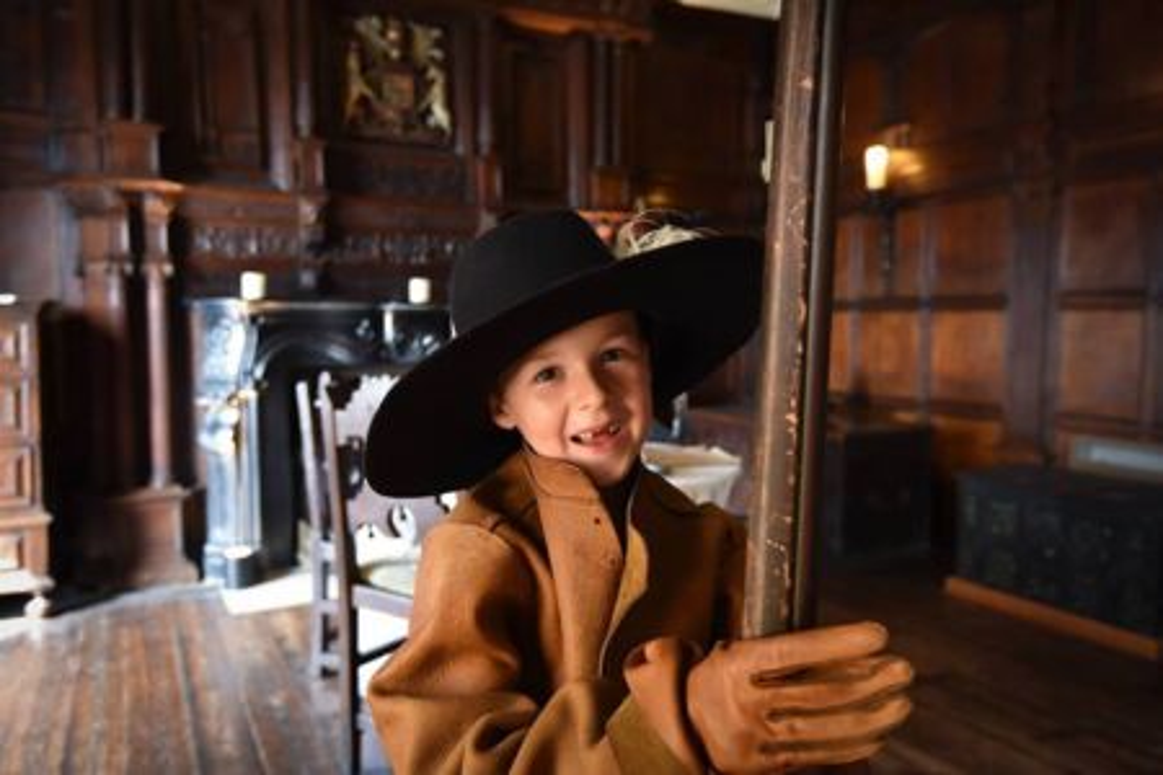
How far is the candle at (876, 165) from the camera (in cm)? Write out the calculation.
Edges: (876, 144), (876, 191)
Actual span ≈ 25.6 cm
Span in the image = 191 - 144 = 47 px
Focal length ≈ 880 px
Depth = focal length · actual span / span in the image = 880 · 25.6 / 47 = 479.3 cm
